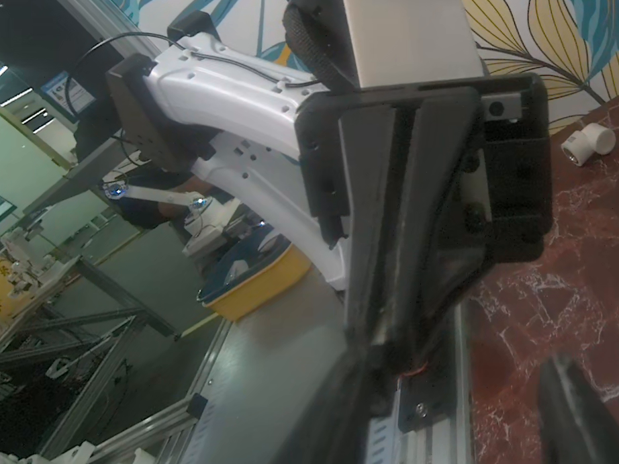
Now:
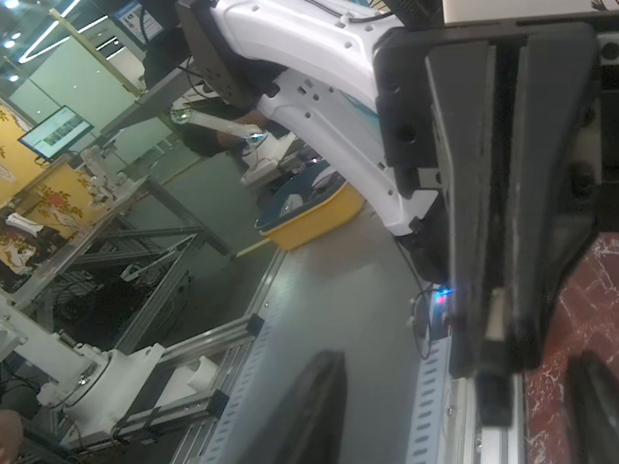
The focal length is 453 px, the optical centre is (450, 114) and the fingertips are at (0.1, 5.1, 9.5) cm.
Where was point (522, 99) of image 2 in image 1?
[414, 152]
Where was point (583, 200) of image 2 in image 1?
[476, 235]
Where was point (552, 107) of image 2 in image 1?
[436, 158]
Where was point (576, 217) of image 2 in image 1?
[469, 249]
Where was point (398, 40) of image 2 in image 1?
[317, 105]
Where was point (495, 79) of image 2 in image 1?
[394, 136]
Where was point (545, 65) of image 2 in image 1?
[434, 124]
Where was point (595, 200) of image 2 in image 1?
[487, 234]
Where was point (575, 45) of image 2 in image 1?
[459, 106]
